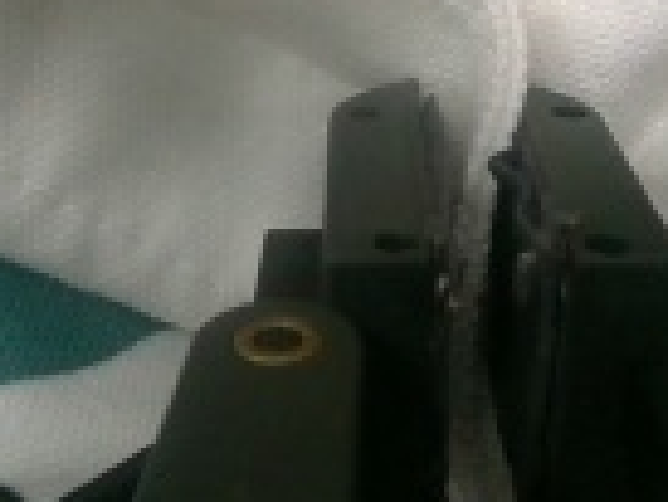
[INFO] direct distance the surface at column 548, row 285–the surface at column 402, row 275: 10 mm.
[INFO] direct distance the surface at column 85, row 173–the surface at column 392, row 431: 50 mm.
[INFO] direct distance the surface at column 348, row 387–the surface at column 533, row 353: 17 mm.
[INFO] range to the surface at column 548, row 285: 71 mm.
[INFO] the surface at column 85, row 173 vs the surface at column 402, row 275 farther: The surface at column 85, row 173.
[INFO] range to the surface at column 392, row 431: 75 mm.
